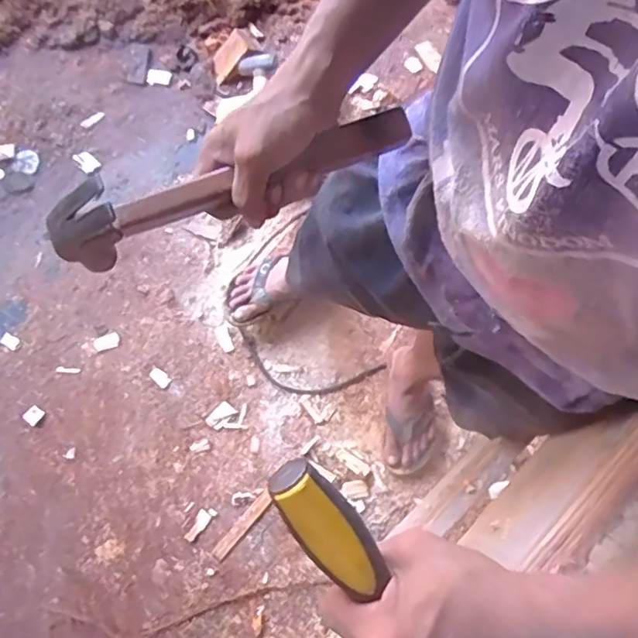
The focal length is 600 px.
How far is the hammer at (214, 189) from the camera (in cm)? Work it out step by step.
Opposite edges: (55, 251), (398, 106)
Physical size across the line of sight: about 27.8 cm
Size in pixels = sqrt((398 - 55)^2 + (251 - 106)^2) = 372 px
Depth = focal length * physical size / size in pixels = 600 * 27.8 / 372 = 44.8 cm
